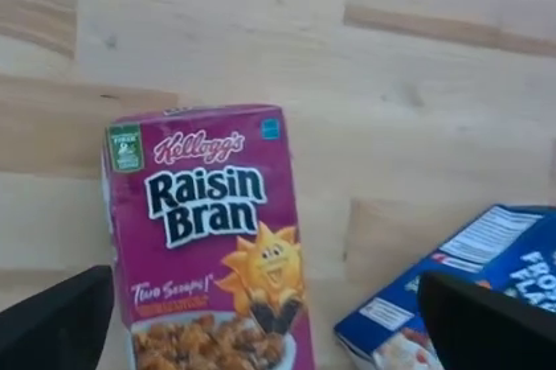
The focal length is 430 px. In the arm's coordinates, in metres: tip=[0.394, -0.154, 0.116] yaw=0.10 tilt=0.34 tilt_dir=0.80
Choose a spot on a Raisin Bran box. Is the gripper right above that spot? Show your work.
Raisin Bran box: pixel (205, 259)
Where the gripper would land: (213, 238)
Gap right in the picture ≈ -0.003 m
Gap up in the picture ≈ -0.009 m
Picture right, in the arm's axes = (cos(yaw), sin(yaw)) = (cos(0.10), sin(0.10)) = (0.995, 0.100)
Picture up, in the arm's axes = (-sin(yaw), cos(yaw)) = (-0.100, 0.995)
Move = gap right × picture right + gap up × picture up = -0.003 × (0.995, 0.100) + (-0.009) × (-0.100, 0.995) = (-0.002, -0.009) m
Target = tip + move = (0.394, -0.154) + (-0.002, -0.009) = (0.392, -0.163) m
Length of the move = √((-0.002)² + (-0.009)²) = 0.009 m
Lined up (within 0.02 m)? 0.009 < 0.02, so yes
